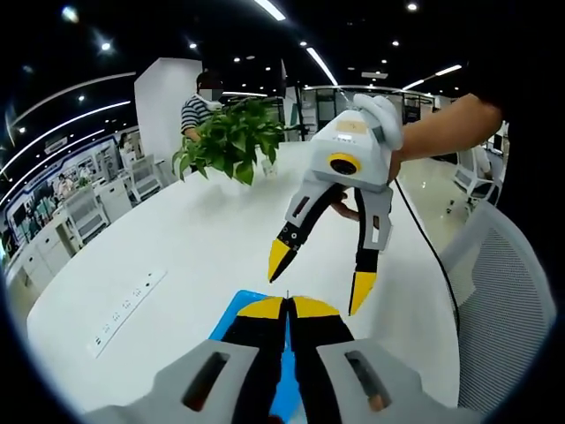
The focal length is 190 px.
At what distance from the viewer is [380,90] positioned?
4457mm

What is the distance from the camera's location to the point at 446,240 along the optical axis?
1.403 metres

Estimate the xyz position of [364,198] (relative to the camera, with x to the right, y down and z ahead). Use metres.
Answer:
(0.077, -0.015, 0.175)

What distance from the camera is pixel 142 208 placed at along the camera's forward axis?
0.692m

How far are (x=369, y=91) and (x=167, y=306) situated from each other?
6642mm

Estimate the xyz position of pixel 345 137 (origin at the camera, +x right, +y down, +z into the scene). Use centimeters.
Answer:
(4.4, -5.7, 12.8)

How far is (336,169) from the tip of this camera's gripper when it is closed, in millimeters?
110

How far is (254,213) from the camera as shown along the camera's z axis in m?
0.543

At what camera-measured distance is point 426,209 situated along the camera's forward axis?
76.56 inches

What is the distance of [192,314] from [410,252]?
443 millimetres

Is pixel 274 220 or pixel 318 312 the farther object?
pixel 274 220

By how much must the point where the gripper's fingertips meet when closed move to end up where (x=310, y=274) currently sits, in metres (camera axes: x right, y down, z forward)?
(0.039, 0.052, 0.209)

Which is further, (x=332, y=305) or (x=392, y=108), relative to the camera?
(x=332, y=305)

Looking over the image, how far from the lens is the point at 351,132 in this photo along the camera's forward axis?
128 millimetres

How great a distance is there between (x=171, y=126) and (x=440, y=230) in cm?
413.6

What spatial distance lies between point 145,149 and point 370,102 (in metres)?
3.772

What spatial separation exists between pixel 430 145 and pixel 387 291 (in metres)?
0.238

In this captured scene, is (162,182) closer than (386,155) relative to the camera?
No

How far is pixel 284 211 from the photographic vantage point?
537 millimetres

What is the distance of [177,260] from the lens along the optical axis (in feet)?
1.248

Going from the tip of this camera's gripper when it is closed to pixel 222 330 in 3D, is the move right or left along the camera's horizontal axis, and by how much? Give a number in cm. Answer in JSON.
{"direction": "left", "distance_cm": 8.6}

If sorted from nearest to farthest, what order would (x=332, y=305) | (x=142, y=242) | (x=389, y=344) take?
(x=389, y=344) → (x=332, y=305) → (x=142, y=242)

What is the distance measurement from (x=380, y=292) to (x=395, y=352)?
0.111m

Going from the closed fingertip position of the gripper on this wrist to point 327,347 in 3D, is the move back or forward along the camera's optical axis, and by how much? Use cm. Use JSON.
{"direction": "back", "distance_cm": 6.2}

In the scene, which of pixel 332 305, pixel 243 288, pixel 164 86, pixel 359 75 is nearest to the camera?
pixel 332 305

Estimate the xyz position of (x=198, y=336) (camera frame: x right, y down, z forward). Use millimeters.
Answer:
(-137, 192, 219)

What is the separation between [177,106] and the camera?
247.5 cm
